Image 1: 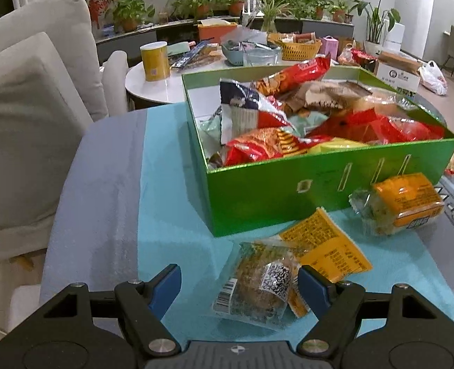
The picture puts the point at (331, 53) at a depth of 2161mm.
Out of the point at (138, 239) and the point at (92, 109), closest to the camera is the point at (138, 239).
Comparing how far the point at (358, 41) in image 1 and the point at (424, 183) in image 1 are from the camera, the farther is the point at (358, 41) in image 1.
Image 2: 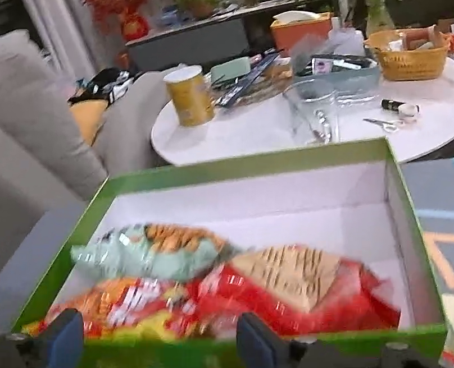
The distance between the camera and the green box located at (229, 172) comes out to 389mm.
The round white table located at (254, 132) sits 817mm from the camera.
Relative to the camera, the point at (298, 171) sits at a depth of 378mm.
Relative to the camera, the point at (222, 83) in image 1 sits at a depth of 214mm.
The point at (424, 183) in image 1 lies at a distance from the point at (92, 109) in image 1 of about 574mm.
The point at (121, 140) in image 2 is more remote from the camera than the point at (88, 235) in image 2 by 458mm.
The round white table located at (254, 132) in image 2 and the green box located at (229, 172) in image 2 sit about 441mm from each other.
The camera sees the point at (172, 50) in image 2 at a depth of 2292mm.
